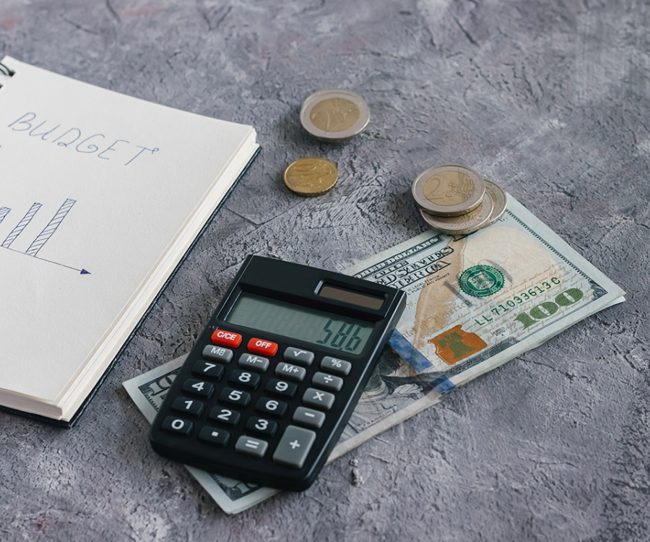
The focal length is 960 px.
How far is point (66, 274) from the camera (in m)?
0.316
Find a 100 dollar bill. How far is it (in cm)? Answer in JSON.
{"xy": [441, 326], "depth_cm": 30.8}
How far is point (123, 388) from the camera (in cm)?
30.0
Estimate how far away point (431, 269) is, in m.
0.325
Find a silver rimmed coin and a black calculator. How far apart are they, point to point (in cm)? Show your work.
Silver rimmed coin: at (462, 220), depth ≈ 33.6 cm
Black calculator: at (275, 373), depth ≈ 28.8 cm
Offset across the image ≈ 8.0 cm
Depth offset = 33.6 − 28.8 = 4.8 cm
Total distance = √(offset across the image² + depth offset²) = √(8.0² + 4.8²) = 9.3 cm
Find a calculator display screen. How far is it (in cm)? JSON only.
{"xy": [300, 323], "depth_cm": 30.1}
